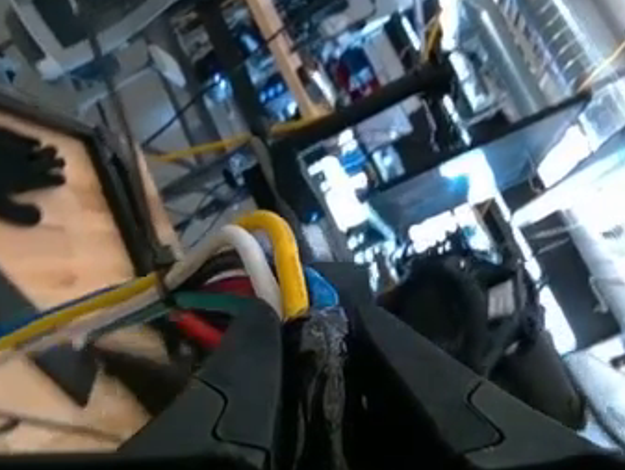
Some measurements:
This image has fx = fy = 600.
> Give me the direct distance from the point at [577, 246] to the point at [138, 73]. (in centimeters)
I'd say 362.2 cm.
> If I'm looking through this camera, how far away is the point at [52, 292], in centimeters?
I'd estimate 61.3 cm.
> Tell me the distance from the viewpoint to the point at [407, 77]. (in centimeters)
I'd estimate 121.3 cm.
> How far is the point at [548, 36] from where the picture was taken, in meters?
It's 4.074 m away.
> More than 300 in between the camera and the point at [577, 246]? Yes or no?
no
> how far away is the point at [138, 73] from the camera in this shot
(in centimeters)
Approximately 187.5 cm.
